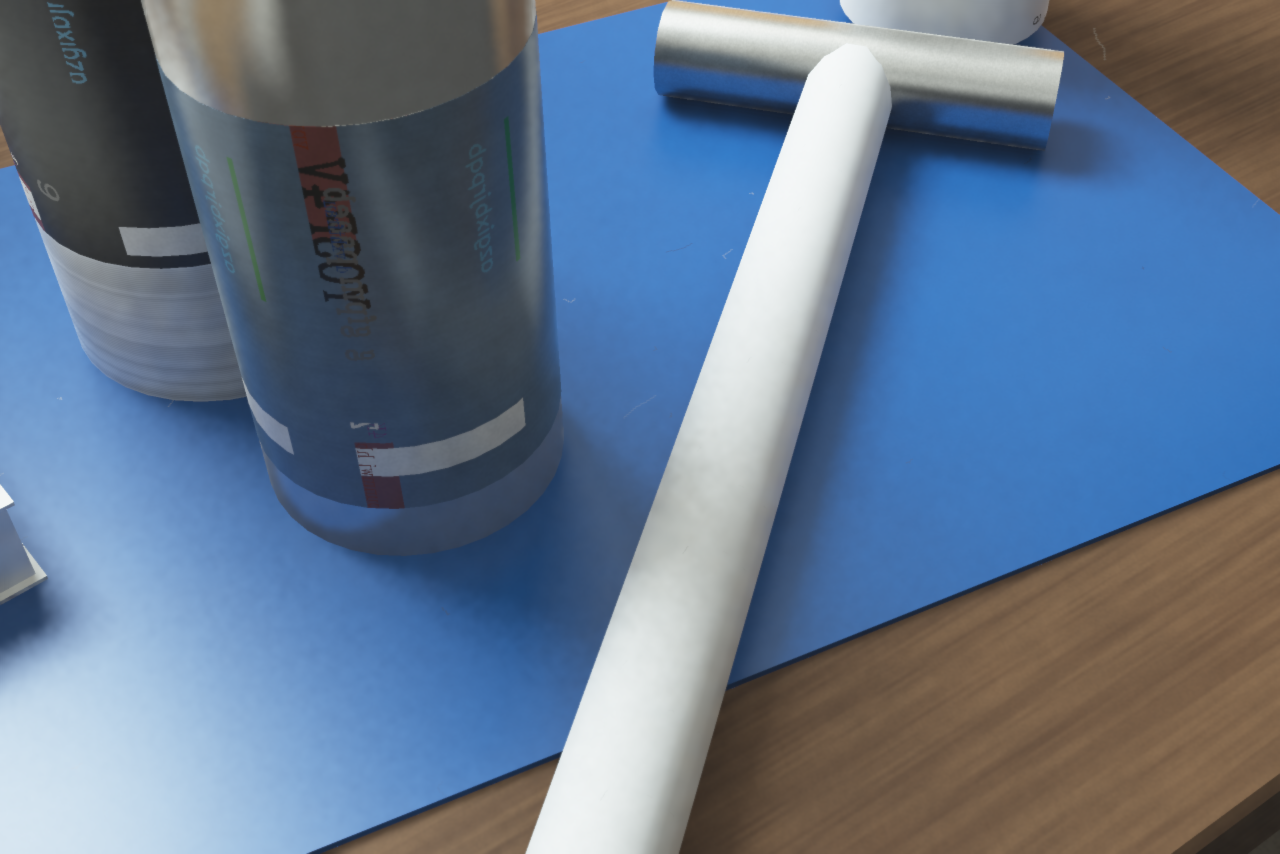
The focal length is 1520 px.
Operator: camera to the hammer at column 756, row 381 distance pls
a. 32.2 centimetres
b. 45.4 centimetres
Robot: a
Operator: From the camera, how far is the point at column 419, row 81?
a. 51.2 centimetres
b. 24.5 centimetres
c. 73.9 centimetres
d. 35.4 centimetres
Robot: b
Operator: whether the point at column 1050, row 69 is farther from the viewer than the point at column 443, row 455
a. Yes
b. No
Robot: a
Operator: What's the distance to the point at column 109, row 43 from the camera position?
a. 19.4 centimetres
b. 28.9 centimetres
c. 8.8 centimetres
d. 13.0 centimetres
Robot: b
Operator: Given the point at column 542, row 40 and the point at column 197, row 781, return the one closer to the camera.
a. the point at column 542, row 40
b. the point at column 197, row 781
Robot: b
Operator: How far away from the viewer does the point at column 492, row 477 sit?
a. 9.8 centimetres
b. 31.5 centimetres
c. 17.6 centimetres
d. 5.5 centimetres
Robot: b
